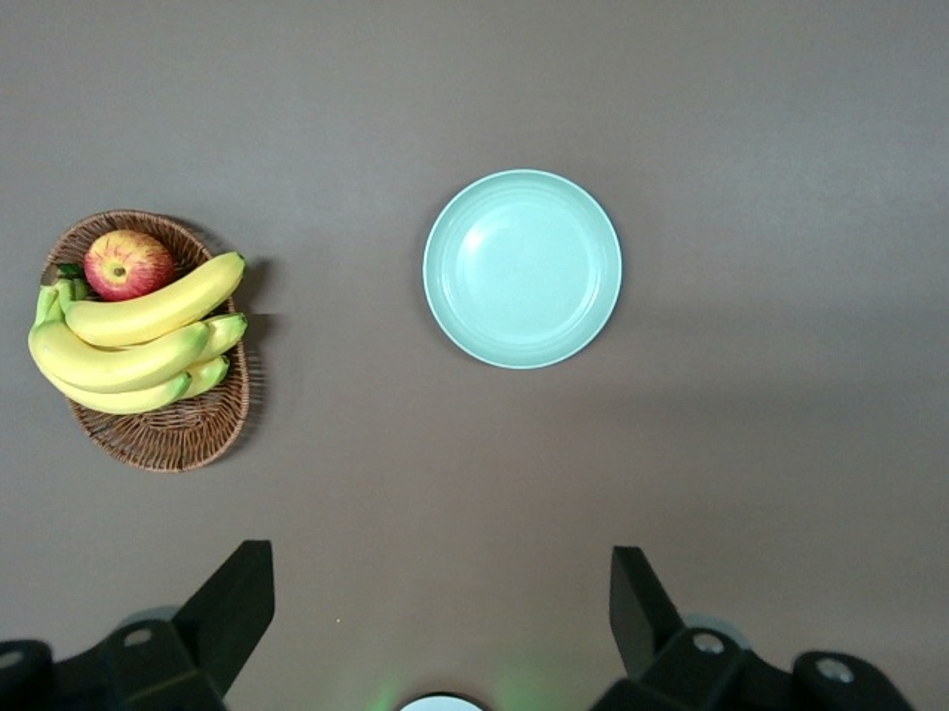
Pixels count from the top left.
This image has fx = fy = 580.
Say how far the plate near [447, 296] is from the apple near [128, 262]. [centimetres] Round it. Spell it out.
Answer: thirty-one centimetres
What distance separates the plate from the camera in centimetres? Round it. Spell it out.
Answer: sixty centimetres
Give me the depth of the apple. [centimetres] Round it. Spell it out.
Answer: fifty-four centimetres
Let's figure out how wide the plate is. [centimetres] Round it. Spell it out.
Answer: twenty centimetres
